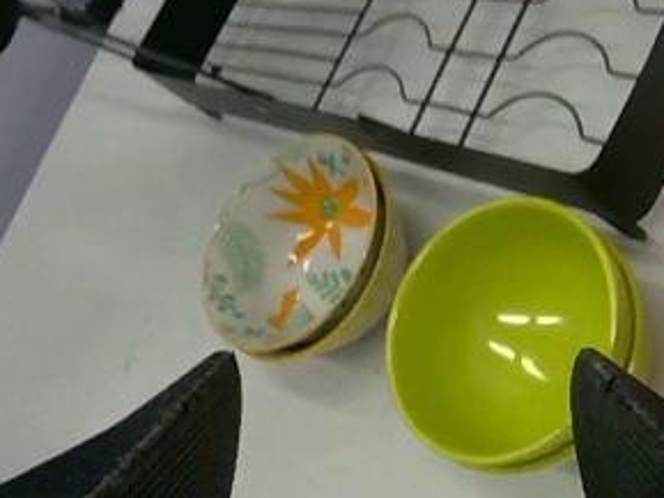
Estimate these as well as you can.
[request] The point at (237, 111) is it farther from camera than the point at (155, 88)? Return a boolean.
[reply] false
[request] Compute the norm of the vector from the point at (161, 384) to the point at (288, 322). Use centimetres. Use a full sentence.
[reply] Measured in 3D, the distance from the point at (161, 384) to the point at (288, 322) is 14.1 centimetres.
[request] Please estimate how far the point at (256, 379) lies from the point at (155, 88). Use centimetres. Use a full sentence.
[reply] As the crow flies, the point at (256, 379) to the point at (155, 88) is 31.6 centimetres.
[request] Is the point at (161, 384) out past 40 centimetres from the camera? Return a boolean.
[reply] true
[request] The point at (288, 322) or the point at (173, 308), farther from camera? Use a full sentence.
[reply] Between the point at (173, 308) and the point at (288, 322), the one that lies farther from the camera is the point at (173, 308).
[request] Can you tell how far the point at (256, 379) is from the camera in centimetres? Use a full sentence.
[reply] The z-distance from the camera to the point at (256, 379) is 53.8 centimetres.
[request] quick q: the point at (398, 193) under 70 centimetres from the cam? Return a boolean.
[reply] true
